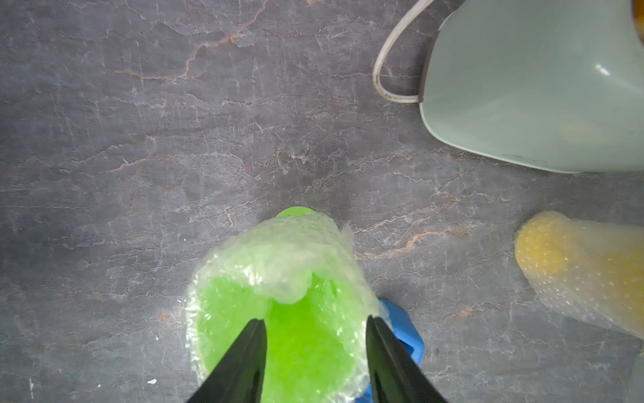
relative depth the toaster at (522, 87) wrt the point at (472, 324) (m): -0.139
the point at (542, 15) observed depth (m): 0.125
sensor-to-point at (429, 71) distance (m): 0.228
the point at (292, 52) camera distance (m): 0.258
